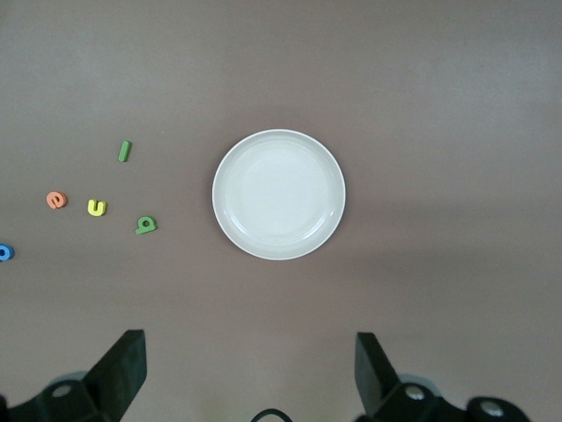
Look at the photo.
(1) From the camera, how far is the beige plate at (279,194) in inches? Number only.
Solution: 21.7
(2) From the camera, how far is the surface at (237,254) in inches? Number only.
Solution: 22.7
(3) From the camera, how far is the surface at (386,333) in inches? Number only.
Solution: 24.2
(4) From the camera, how far is the surface at (137,102) in inches? Number only.
Solution: 20.5
